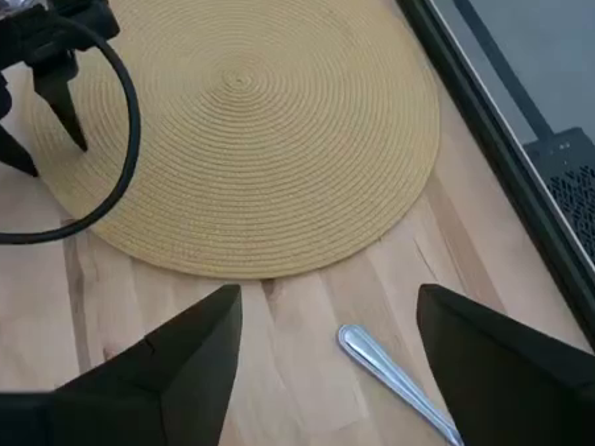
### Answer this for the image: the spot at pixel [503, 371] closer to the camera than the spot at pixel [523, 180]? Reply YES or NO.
YES

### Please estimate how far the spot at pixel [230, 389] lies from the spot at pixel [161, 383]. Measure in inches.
1.4 inches

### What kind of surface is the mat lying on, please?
The mat is lying on a light wooden surface.

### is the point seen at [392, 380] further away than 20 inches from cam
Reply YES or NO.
NO

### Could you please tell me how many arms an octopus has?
Eight arms.

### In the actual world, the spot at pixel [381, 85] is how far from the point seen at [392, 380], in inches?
10.5 inches

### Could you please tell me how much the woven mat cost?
Sorry, the photo can't show that.

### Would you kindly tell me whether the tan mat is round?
Yes, the tan mat is round.

